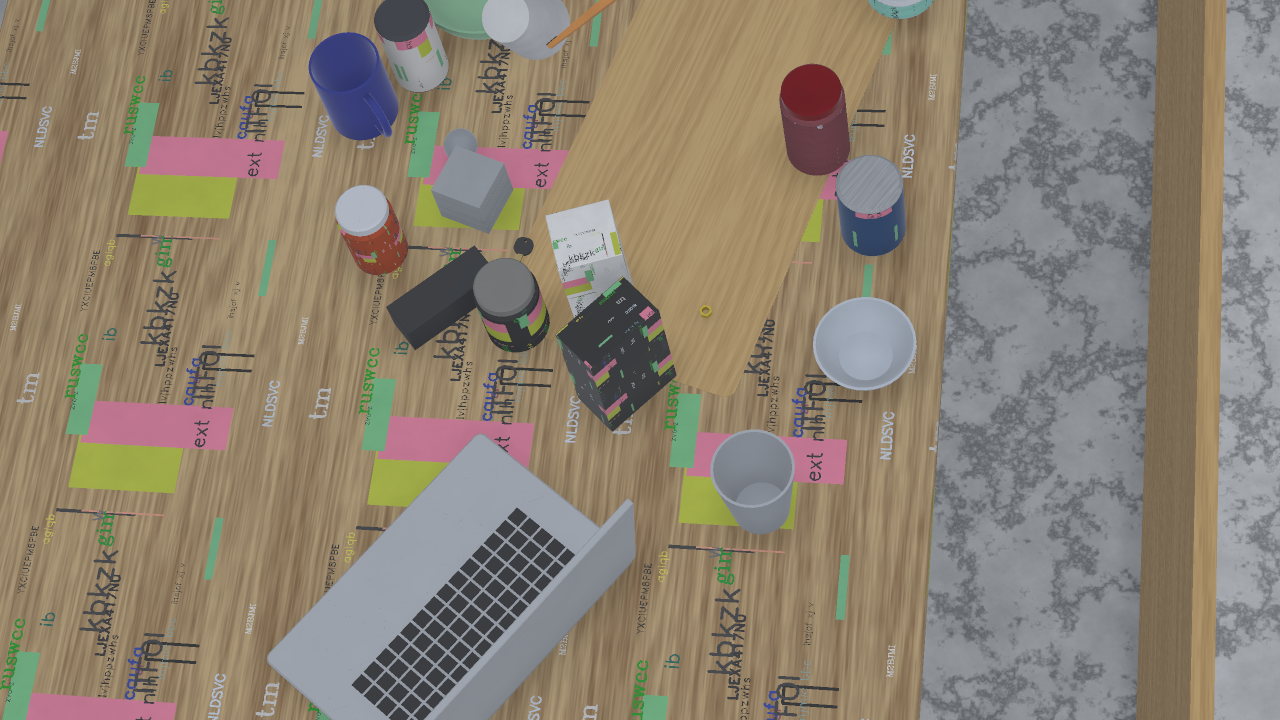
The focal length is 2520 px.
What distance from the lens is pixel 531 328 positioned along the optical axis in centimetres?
281.6

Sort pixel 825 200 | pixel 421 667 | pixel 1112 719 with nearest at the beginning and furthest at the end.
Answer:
pixel 421 667, pixel 825 200, pixel 1112 719

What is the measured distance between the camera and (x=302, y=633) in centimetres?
273.7

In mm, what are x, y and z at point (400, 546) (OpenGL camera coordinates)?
(-262, -204, -2765)

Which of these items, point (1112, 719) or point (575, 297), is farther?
point (1112, 719)

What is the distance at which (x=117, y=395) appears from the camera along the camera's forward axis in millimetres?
2903

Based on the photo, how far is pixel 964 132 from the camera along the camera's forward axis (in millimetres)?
3652

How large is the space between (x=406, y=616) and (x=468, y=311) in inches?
14.65

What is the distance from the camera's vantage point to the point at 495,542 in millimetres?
2752

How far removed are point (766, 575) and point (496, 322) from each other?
1.341 ft

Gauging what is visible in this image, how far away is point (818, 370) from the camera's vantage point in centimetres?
280.4

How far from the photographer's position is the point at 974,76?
145.25 inches

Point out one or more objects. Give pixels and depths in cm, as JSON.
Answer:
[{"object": "box", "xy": [617, 353], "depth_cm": 267.2}, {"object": "laptop", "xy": [456, 597], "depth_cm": 273.1}]

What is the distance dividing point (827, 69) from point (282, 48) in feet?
2.301

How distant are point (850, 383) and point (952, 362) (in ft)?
2.471

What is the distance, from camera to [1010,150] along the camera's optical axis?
3.630m

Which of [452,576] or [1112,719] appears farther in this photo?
[1112,719]

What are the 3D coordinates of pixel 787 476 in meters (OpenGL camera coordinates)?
(0.157, -0.124, -2.692)
